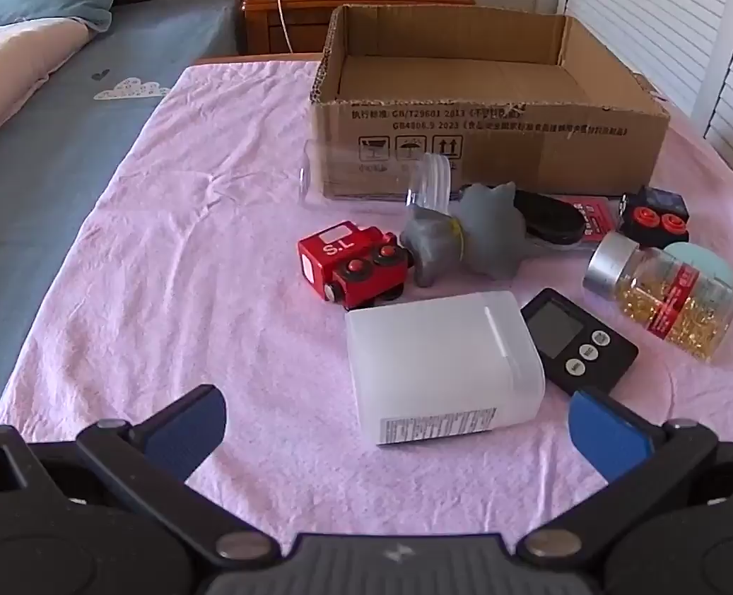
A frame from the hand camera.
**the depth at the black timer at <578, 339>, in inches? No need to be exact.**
11 inches

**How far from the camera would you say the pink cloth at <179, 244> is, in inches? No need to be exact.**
14 inches

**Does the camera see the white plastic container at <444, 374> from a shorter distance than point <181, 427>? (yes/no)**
no

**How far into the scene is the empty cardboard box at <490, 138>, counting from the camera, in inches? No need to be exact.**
13 inches

